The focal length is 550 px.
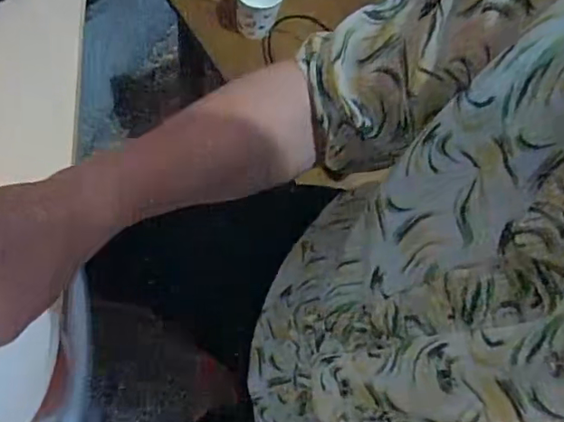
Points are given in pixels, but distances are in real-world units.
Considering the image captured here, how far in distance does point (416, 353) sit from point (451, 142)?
115 mm

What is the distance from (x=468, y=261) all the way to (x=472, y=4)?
0.443ft

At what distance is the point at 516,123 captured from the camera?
0.27 m

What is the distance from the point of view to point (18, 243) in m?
0.22

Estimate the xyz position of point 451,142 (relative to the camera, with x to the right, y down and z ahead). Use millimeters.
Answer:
(88, -36, 303)

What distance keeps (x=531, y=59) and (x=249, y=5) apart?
0.55m

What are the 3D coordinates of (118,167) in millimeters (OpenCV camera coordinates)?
(-85, -22, 275)

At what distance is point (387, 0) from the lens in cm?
37.6

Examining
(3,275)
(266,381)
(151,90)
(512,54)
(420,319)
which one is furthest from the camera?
(151,90)

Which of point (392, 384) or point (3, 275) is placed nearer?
point (3, 275)

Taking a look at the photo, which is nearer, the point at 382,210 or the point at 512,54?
the point at 512,54

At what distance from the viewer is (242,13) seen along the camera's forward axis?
76.0cm

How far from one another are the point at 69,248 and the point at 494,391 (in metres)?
0.21

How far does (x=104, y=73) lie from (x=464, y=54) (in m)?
1.14

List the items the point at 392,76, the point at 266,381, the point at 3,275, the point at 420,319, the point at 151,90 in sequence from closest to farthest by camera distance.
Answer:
the point at 3,275 < the point at 420,319 < the point at 392,76 < the point at 266,381 < the point at 151,90

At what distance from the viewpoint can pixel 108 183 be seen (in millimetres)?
266

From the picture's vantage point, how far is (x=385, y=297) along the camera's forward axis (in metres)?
0.33

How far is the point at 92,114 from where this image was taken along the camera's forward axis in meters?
1.25

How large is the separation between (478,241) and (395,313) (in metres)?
0.06

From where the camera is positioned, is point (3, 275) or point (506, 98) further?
point (506, 98)

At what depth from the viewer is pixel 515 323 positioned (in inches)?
10.47

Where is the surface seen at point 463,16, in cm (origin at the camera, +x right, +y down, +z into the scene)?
(9.5, -10.3, 30.7)

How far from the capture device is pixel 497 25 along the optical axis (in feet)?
0.94
